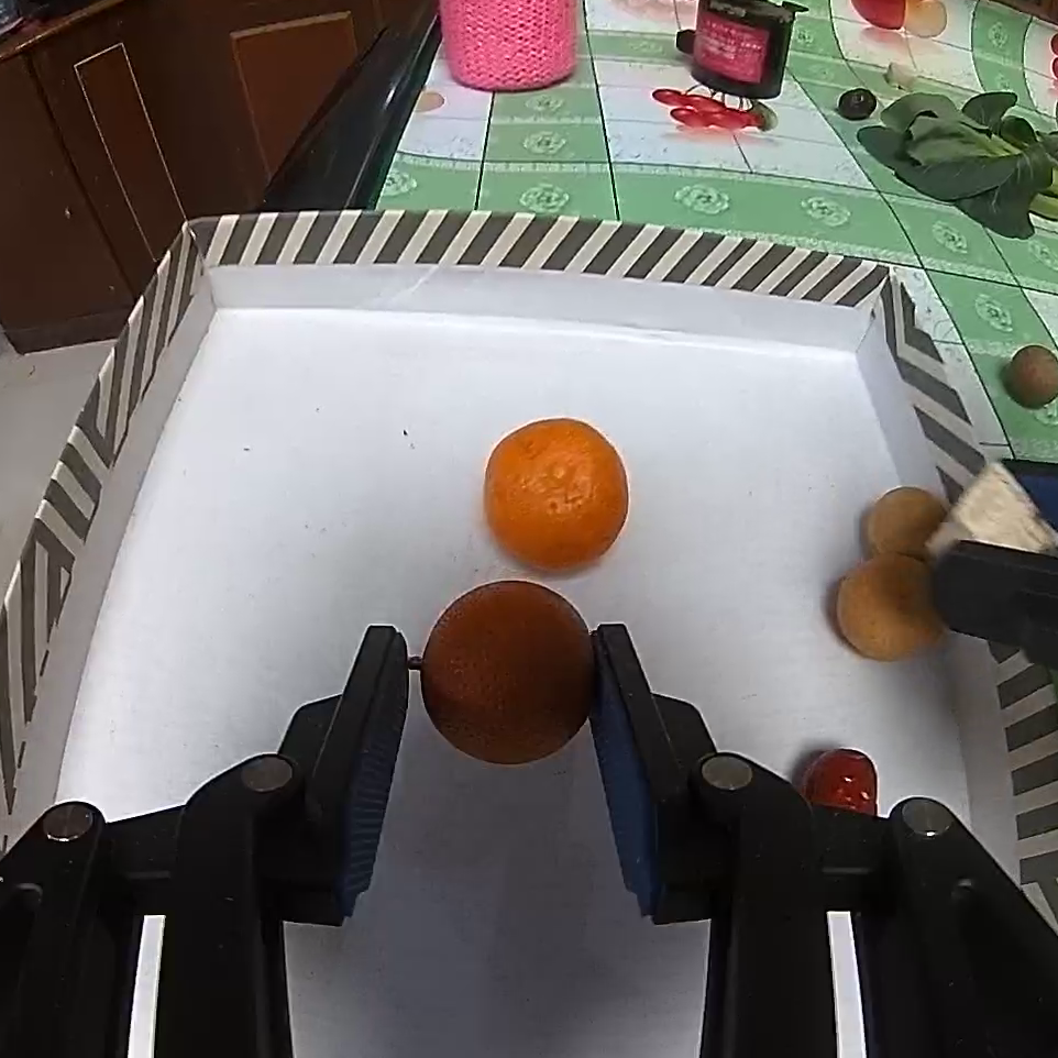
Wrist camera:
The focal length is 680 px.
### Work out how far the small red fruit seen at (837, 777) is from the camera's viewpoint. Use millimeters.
118 mm or so.

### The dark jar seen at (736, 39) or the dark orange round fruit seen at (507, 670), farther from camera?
The dark jar, it's more distant.

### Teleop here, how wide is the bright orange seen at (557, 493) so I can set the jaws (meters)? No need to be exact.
About 0.03 m.

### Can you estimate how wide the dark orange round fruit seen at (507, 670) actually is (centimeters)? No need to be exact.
It's about 3 cm across.

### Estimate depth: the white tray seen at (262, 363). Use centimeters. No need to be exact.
About 20 cm from the camera.

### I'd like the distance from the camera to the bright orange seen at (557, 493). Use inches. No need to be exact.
Estimated at 6 in.

